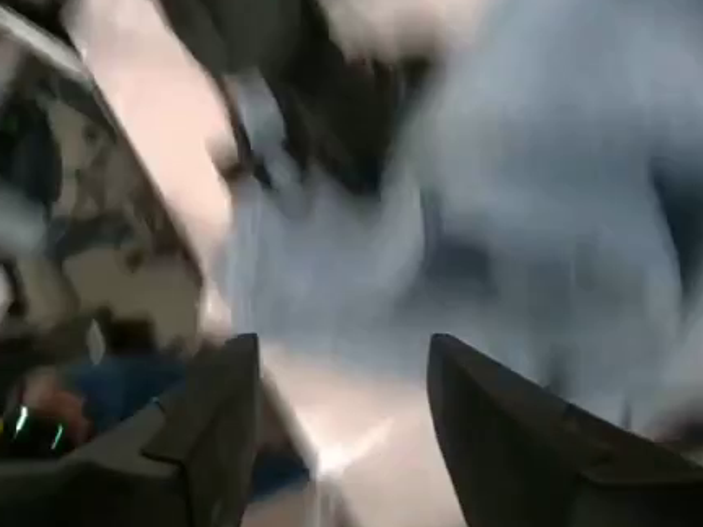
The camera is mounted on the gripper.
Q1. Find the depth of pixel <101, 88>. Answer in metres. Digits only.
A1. 0.661

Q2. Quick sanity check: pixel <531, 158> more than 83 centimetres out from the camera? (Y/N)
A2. N.

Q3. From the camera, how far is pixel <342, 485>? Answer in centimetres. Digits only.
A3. 50.1

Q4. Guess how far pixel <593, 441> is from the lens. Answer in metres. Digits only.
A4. 0.067

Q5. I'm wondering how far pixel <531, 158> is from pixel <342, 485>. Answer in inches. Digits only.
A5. 13.2

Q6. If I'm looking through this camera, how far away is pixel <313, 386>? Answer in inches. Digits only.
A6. 20.3

